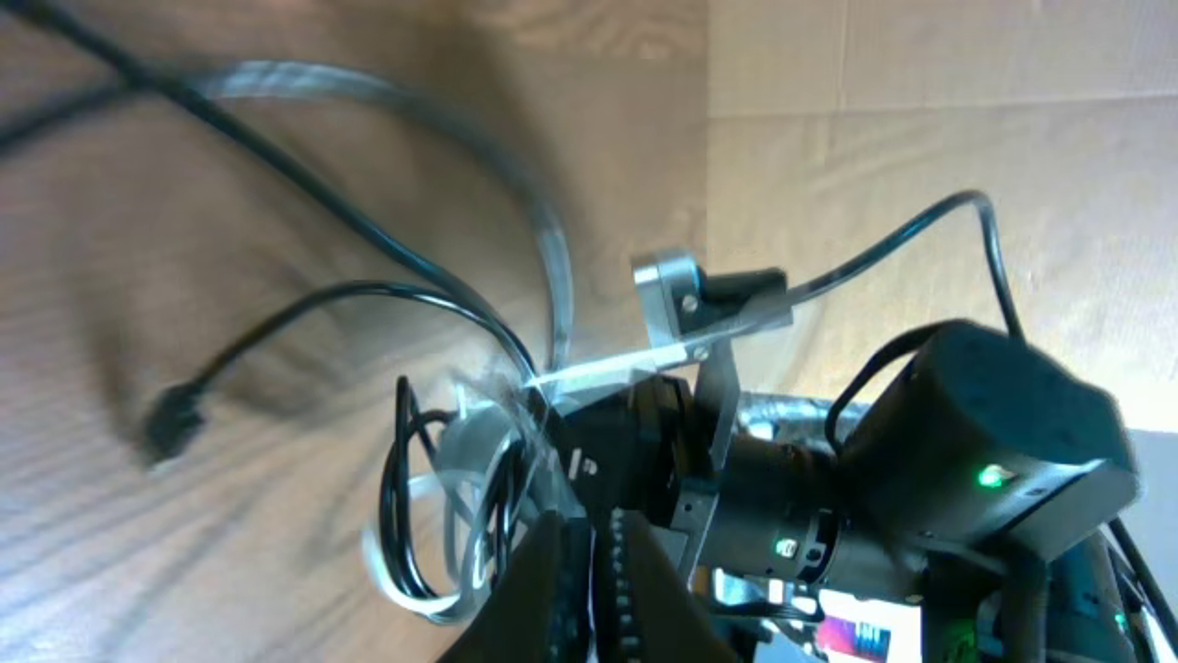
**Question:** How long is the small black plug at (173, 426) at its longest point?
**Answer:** 2.5 centimetres

